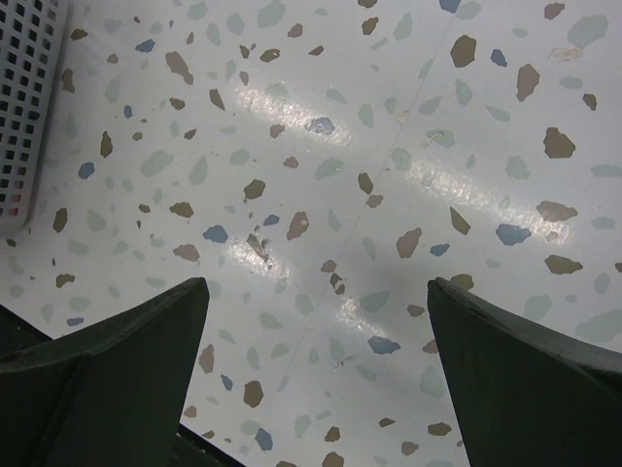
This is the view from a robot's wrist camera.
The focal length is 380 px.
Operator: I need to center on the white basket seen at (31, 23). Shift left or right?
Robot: left
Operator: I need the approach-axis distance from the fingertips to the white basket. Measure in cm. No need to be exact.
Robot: about 20 centimeters
